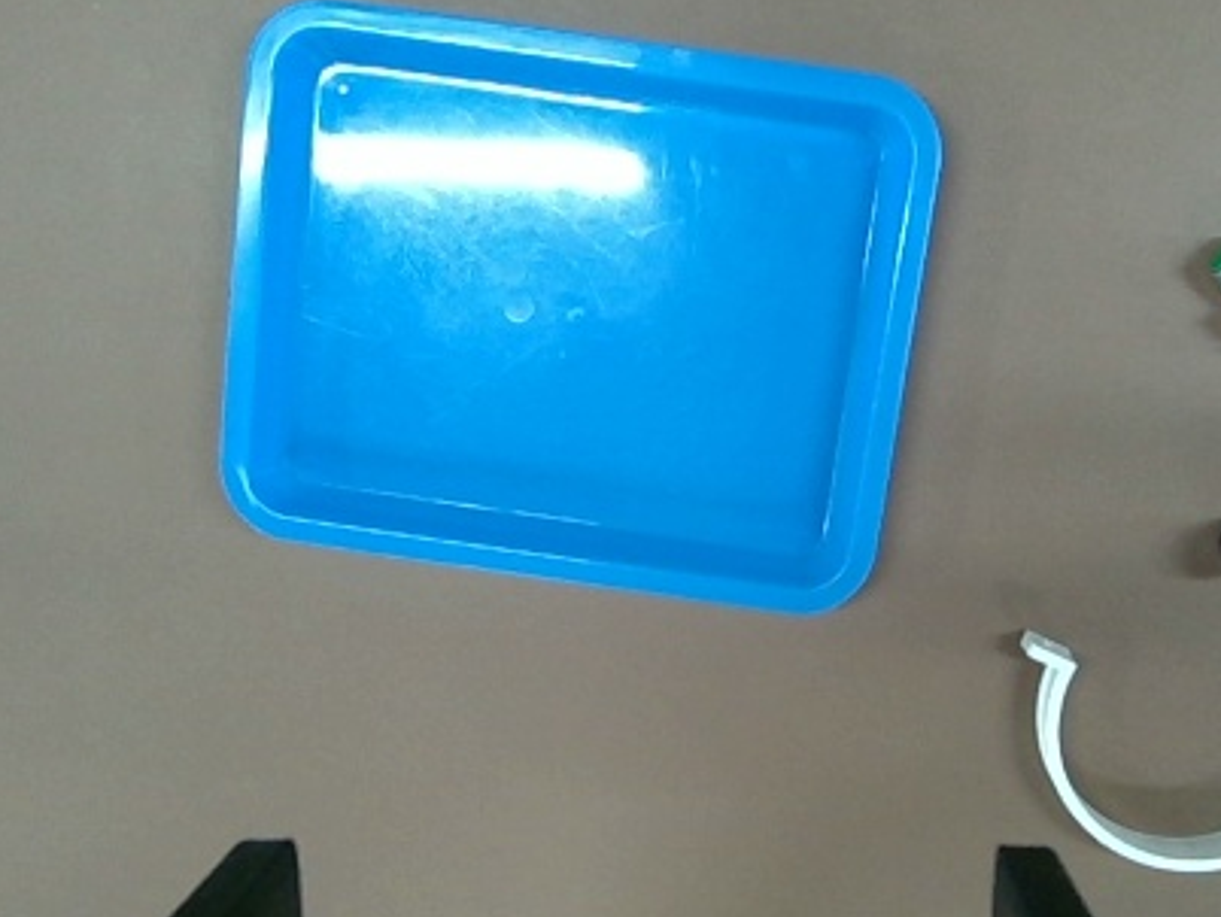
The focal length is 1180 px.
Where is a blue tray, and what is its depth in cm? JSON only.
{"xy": [581, 308], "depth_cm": 59.8}
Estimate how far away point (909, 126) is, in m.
0.549
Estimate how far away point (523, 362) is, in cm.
60.4
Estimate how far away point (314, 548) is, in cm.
62.3
